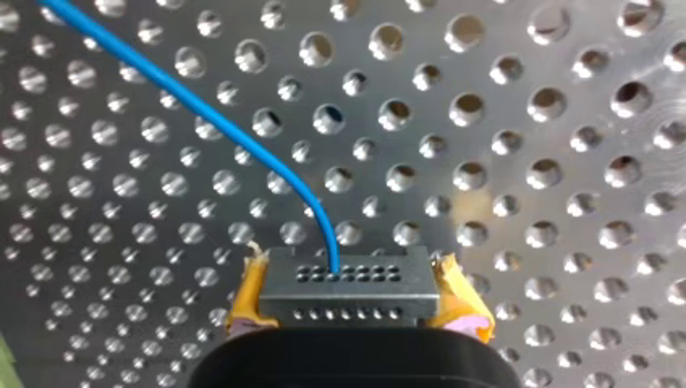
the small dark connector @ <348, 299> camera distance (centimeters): 12.0
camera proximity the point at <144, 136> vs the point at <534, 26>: point at <534, 26>
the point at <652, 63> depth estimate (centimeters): 11.9
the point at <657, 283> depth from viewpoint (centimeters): 14.6
